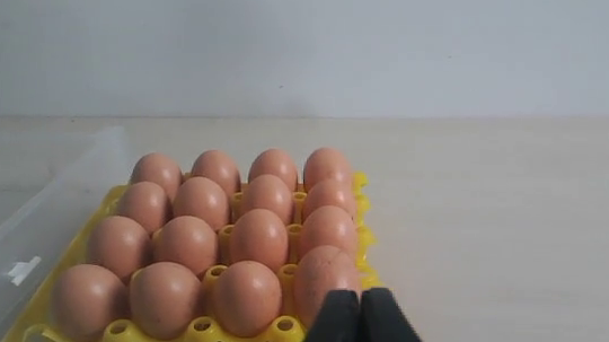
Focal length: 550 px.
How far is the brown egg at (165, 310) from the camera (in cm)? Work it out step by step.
Real size ≈ 4.5 cm
Opposite edges: (165, 262), (165, 339)
Apparent size = 339 - 262 = 77 px
Depth = focal length · real size / apparent size = 550 · 4.5 / 77 = 32.1 cm
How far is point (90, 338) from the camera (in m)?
0.332
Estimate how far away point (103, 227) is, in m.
0.372
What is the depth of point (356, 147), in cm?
64.0
